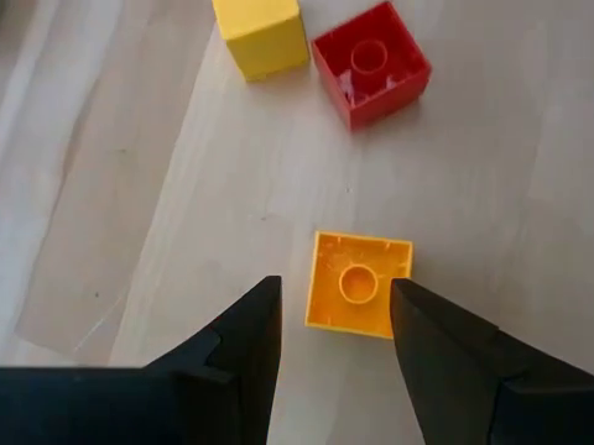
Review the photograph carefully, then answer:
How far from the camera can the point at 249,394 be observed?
0.067 meters

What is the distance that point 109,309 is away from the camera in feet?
0.545

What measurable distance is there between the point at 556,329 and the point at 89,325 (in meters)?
0.181

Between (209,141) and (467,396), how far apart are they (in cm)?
13.8

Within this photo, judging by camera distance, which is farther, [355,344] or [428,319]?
[355,344]

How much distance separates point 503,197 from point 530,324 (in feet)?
0.153

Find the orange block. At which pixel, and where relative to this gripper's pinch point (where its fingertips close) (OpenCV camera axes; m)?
(358, 283), offset (0.012, 0.000, 0.025)

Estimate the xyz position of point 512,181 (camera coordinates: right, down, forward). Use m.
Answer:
(0.080, -0.015, 0.150)

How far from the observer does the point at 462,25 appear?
0.527ft

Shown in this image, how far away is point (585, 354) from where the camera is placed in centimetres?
13.9

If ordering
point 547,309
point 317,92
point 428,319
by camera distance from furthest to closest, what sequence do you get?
1. point 317,92
2. point 547,309
3. point 428,319

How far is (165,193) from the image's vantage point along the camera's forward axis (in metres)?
0.170

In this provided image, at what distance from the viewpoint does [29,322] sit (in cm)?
17.1

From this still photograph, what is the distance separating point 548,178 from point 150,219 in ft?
0.515

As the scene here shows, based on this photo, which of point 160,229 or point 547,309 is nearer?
point 547,309

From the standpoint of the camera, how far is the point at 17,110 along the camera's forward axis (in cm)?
18.6

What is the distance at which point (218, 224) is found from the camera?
0.164 m

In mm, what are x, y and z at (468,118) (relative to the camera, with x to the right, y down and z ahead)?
(66, -40, 155)

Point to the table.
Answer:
[583, 186]
